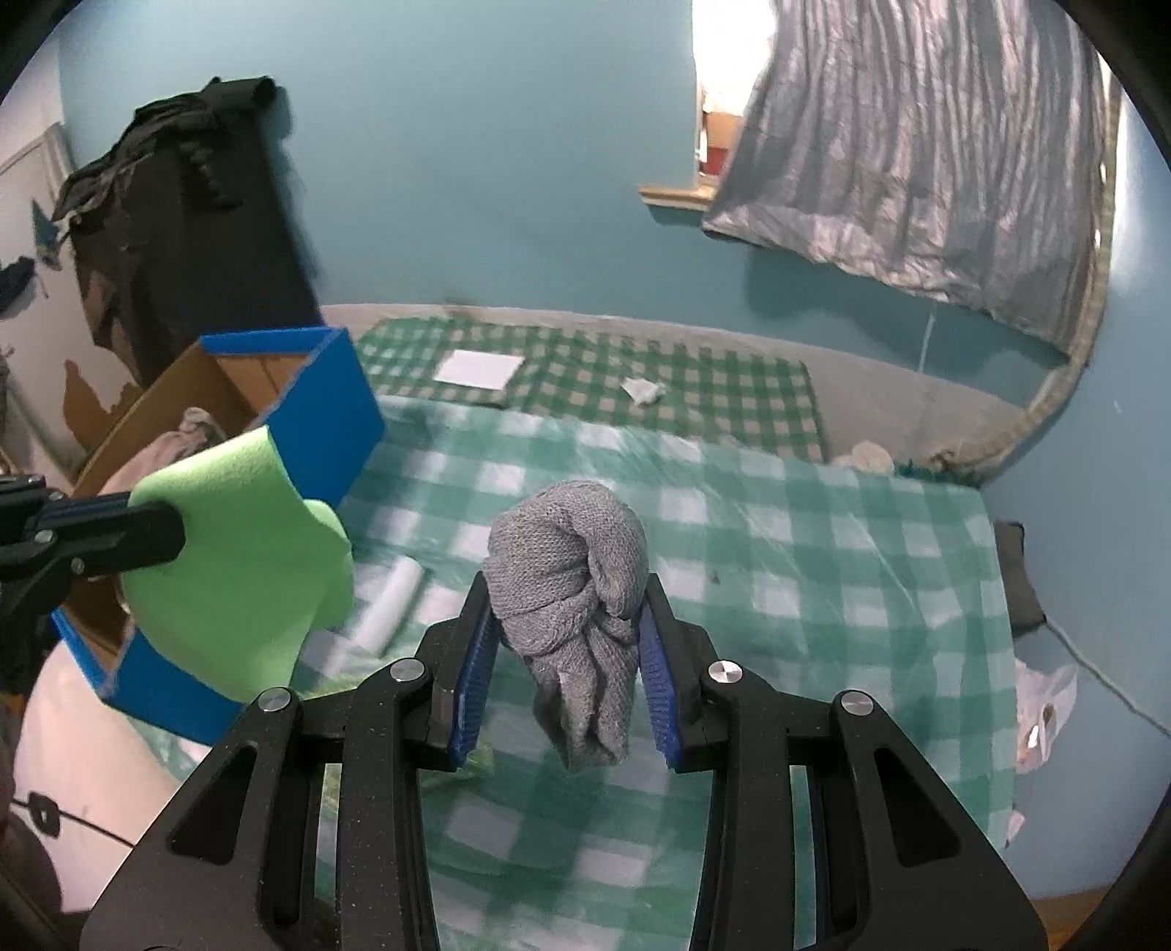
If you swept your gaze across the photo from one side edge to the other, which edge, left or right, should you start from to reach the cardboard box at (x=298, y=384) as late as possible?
right
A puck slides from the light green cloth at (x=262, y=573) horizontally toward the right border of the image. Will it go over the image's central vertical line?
yes
